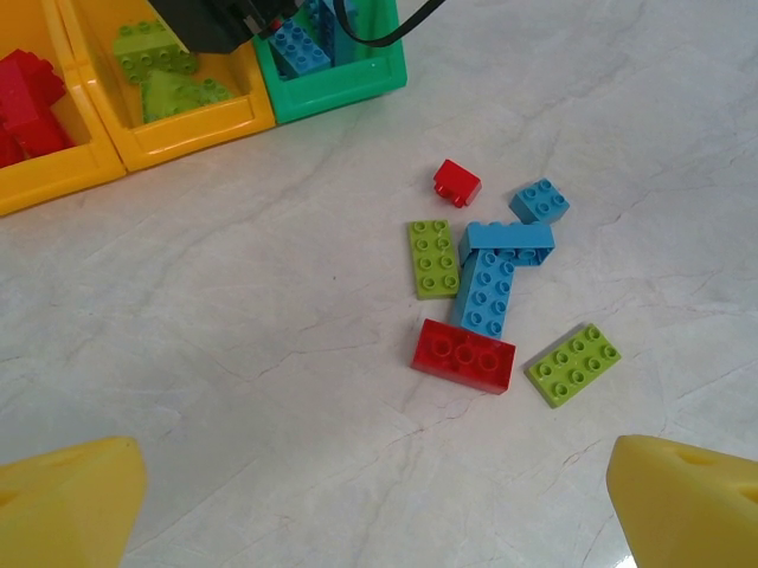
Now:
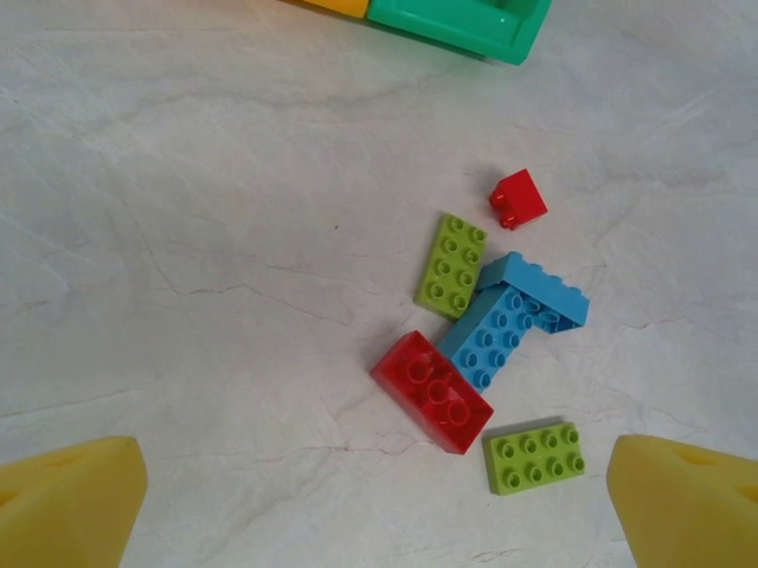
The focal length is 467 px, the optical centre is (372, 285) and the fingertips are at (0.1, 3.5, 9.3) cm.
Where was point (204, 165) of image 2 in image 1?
[223, 286]
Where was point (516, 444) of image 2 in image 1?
[550, 361]
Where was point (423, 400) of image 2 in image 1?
[457, 366]
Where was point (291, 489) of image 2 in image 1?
[396, 476]
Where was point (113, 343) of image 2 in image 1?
[225, 436]
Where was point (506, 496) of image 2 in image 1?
[563, 405]
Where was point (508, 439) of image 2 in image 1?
[543, 361]
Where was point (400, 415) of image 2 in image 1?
[449, 386]
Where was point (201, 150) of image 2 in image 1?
[217, 278]
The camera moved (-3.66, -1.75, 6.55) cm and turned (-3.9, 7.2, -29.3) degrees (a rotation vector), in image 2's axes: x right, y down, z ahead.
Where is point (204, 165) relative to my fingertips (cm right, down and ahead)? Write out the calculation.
Same point in image 1: (223, 286)
Lens distortion: small
Without the rotation = (223, 286) rotated by (3.9, -7.2, 29.3) degrees = (185, 162)
Parallax in x = 185 - 204 = -19 px
Pixels from centre = 185 - 372 = -187 px
Depth = (focal length × move right - pixels from centre × move ahead) / parallax = (467 × (-3.66) - (-187) × 6.55) / (-19) = (-1709.22 - (-1224.85)) / (-19) = -484.37 / (-19) = 25.5 cm
Right of the camera = (x - centre x) × depth / focal length = (204 - 372) × 25.5 / 467 = -9.2 cm
Down from the camera = (y - centre y) × depth / focal length = (165 - 285) × 25.5 / 467 = -6.6 cm
Offset = (right, down, depth) - fingertips = (-9.2, -6.6, 25.5) - (0.1, 3.5, 9.3) = (-9.3, -10.1, 16.2) cm
Is that point where the fingertips would close? no
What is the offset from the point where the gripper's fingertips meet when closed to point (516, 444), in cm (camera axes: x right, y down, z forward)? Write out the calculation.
Same point in image 1: (550, 361)
Lens distortion: small
Without the rotation = (550, 361) rotated by (3.9, -7.2, 29.3) degrees = (437, 387)
Parallax in x = 437 - 516 = -79 px
Pixels from centre = 437 - 372 = 65 px
Depth = (focal length × move right - pixels from centre × move ahead) / parallax = (467 × (-3.66) - 65 × 6.55) / (-79) = (-1709.22 - 425.75) / (-79) = -2134.97 / (-79) = 27.0 cm
Right of the camera ≈ 8.5 cm
Down from the camera ≈ 9.3 cm
Offset = (right, down, depth) - fingertips = (8.5, 9.3, 27.0) - (0.1, 3.5, 9.3) = (8.4, 5.8, 17.7) cm
Is that point where the fingertips would close? no
